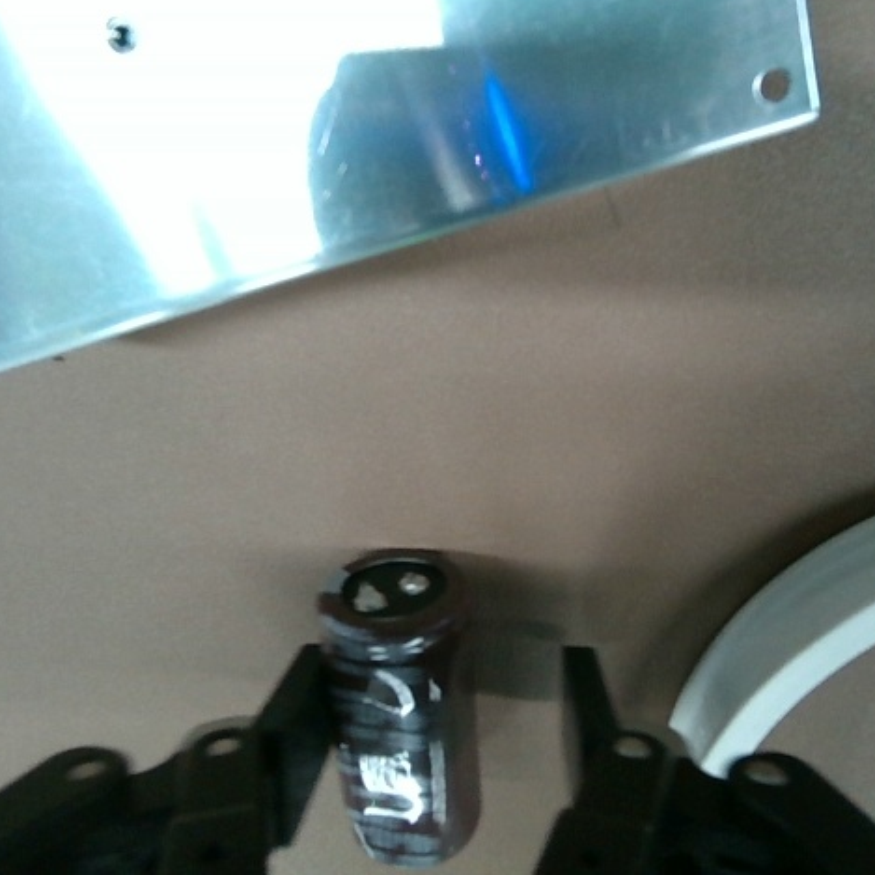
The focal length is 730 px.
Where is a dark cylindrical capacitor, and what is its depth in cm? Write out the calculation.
Pixel: (398, 726)
Endpoints: (334, 716), (475, 700)
Span in pixels = √((475 - 334)² + (716 - 700)²) = 142 px
Real span ≈ 2.8 cm
Distance = focal length × real span / span in pixels = 730 × 2.8 / 142 = 14.4 cm
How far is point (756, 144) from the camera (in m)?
0.121
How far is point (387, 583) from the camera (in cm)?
14.4
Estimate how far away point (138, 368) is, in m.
0.146
